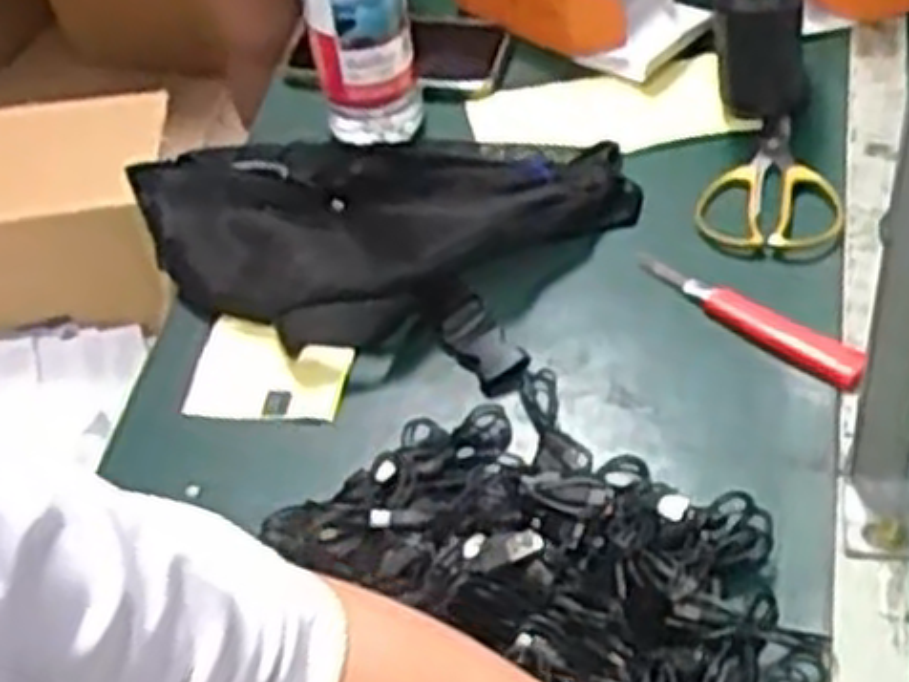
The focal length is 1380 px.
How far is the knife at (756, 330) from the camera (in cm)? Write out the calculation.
Edges: (643, 270), (864, 372)
Real size across the view ≈ 14.0 cm
Size in pixels = √((864 − 643)² + (372 − 270)²) = 243 px
Distance = focal length × real size ÷ size in pixels = 1380 × 14.0 ÷ 243 = 79.5 cm
